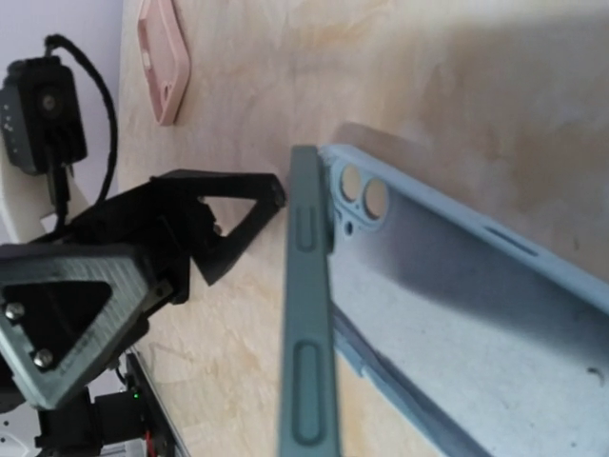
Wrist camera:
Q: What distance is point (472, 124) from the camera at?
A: 14.5 cm
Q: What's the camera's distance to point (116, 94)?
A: 65.9 cm
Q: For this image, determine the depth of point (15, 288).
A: 16.5 cm
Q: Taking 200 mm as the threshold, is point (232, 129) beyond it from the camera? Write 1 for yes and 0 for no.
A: 1
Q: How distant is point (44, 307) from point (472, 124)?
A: 16.6 cm
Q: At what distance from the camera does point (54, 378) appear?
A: 16.5 cm
